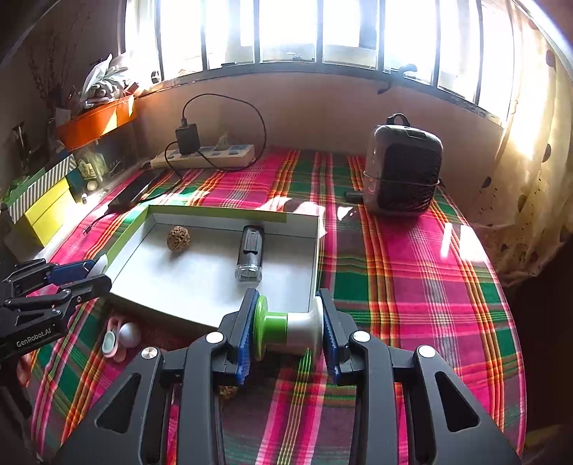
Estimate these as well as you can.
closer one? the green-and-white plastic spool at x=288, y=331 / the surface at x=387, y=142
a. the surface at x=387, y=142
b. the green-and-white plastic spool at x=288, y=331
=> b
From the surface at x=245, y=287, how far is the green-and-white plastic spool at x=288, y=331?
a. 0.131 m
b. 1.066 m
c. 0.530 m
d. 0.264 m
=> a
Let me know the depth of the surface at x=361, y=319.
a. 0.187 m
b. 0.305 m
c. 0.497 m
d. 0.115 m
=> a
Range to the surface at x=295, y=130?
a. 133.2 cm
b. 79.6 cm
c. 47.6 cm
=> c
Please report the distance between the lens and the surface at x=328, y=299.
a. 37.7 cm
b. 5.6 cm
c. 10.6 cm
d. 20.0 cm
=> c
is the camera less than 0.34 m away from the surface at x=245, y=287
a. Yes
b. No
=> a
